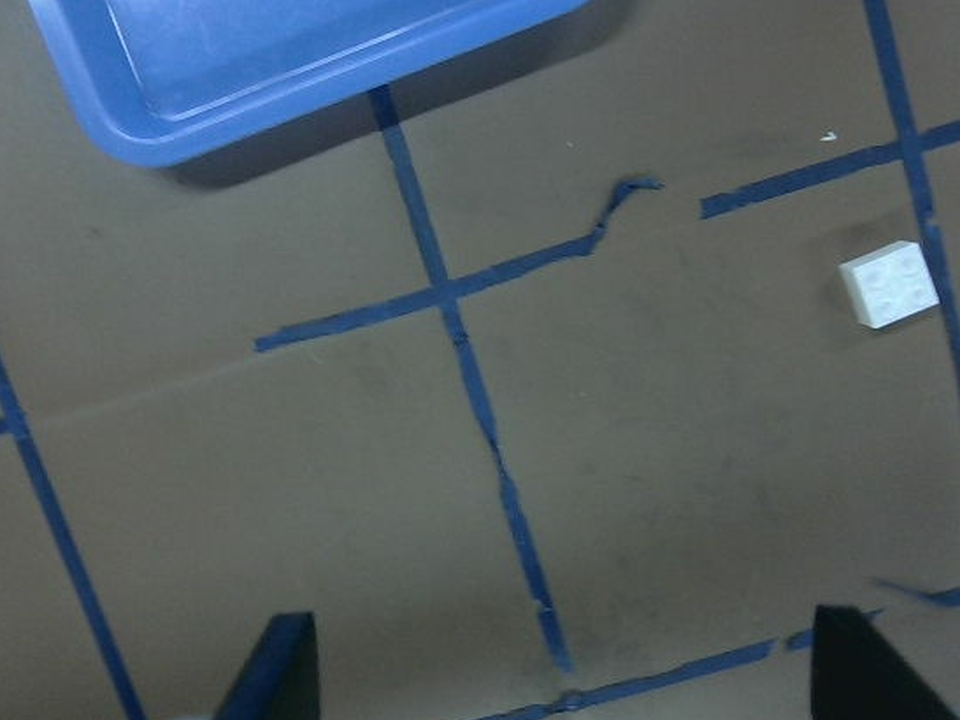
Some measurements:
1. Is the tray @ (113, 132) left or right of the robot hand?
left
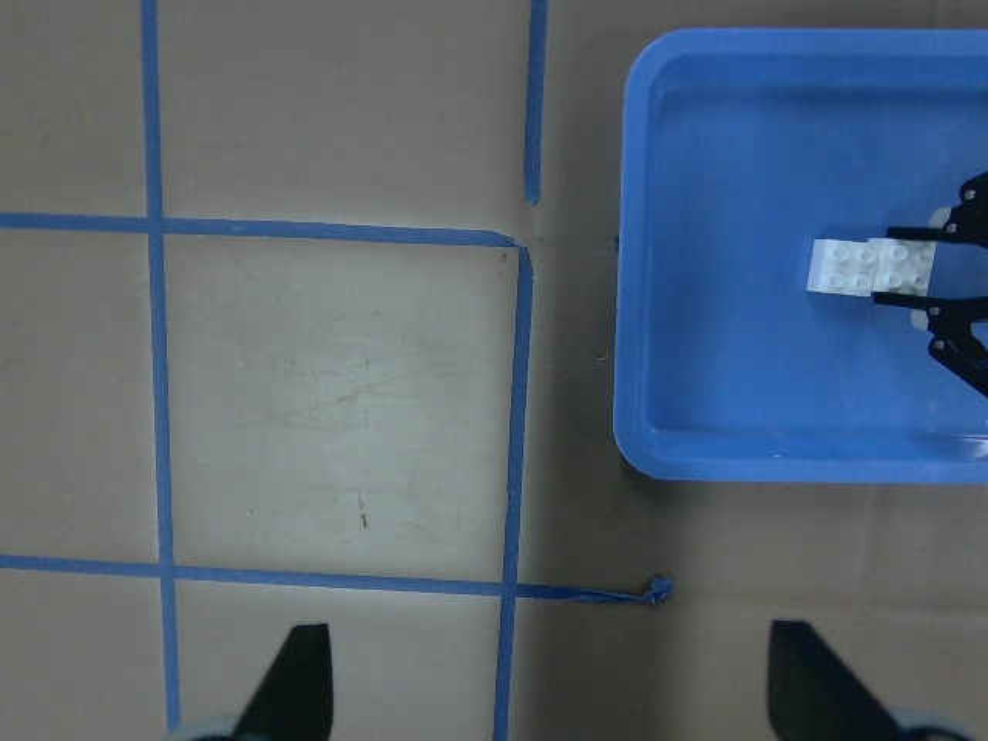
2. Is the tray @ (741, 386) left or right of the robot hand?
right
